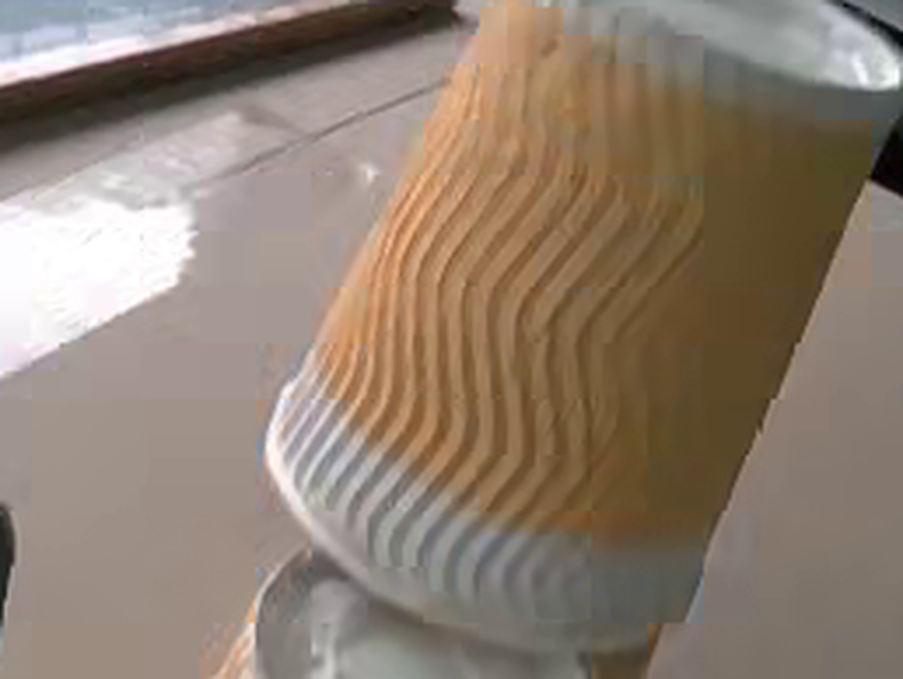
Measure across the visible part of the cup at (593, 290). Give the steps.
Actual size ≈ 5.6 cm
Opposite edges: (389, 204), (782, 370)
Apparent size = √((782 − 389)² + (370 − 204)²) = 427 px
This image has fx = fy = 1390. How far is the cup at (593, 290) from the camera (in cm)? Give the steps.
Distance from the camera = focal length × actual size / apparent size = 1390 × 5.6 / 427 = 18.2 cm
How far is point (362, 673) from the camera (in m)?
0.19
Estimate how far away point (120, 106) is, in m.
0.51
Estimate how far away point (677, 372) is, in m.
0.17
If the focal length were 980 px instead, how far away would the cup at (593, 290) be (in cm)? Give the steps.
Distance from the camera = focal length × actual size / apparent size = 980 × 5.6 / 427 = 12.9 cm
